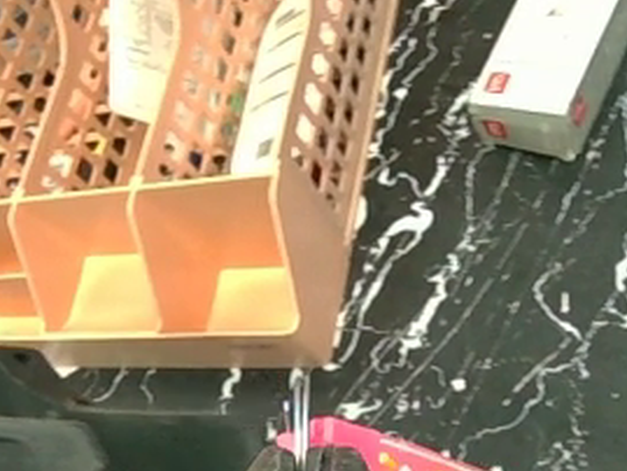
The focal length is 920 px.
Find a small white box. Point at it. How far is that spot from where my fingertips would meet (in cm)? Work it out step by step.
Where the fingertips would meet: at (303, 461), depth ≈ 14.9 cm
Small white box: at (567, 33), depth ≈ 46.7 cm
Forward = object depth - fingertip depth = 46.7 - 14.9 = 31.8 cm
Right of the fingertips ≈ 11.7 cm
Down from the fingertips ≈ -18.2 cm
Distance = √(forward² + right² + down²) = √(31.8² + 11.7² + (-18.2)²) = 38.5 cm
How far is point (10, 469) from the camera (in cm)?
18.4
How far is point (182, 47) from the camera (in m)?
0.505
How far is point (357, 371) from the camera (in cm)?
47.5
